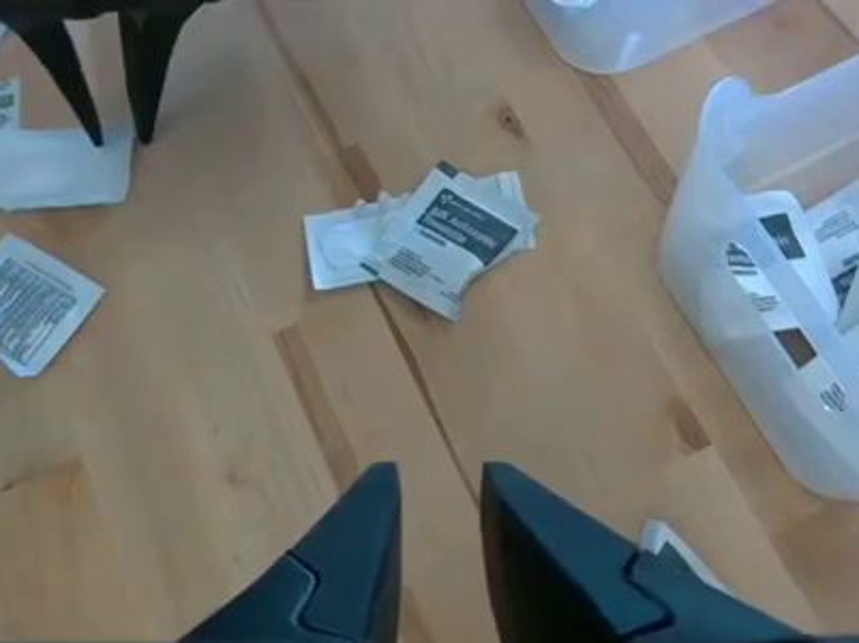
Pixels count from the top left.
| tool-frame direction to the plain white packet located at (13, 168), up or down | up |
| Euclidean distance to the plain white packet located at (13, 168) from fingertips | 0.290 m |
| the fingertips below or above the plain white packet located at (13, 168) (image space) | below |
